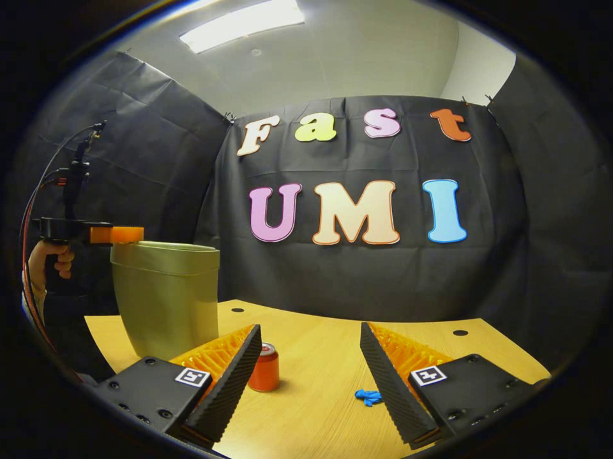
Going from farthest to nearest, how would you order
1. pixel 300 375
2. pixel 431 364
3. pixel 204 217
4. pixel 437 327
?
pixel 204 217 > pixel 437 327 > pixel 300 375 > pixel 431 364

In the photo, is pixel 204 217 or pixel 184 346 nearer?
pixel 184 346

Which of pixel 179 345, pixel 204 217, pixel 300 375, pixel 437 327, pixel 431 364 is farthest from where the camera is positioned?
pixel 204 217

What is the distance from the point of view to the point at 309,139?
1011mm

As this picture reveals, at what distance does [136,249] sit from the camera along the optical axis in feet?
0.858

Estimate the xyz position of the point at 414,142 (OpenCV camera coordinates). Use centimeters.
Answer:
(48.8, -46.9, 79.8)

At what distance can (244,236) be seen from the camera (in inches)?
41.41

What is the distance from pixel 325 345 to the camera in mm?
493

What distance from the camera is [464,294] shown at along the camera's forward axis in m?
0.602

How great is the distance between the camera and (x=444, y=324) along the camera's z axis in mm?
580

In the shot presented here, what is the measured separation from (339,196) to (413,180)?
0.329m

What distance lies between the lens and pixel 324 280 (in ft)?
2.746

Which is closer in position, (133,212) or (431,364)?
(431,364)

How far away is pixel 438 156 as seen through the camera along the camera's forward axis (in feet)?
2.432

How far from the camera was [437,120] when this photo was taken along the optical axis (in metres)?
0.769

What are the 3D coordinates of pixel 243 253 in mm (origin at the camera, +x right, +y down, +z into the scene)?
(-323, 134, 1040)

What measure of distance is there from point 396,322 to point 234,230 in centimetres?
93.1

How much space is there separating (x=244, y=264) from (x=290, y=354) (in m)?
0.675

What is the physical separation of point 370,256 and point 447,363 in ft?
2.454

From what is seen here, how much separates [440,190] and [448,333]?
614 mm

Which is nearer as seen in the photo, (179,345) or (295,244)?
(179,345)

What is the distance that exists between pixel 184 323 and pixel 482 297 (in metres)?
0.963

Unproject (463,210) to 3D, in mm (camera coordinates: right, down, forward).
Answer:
(619, -108, 661)
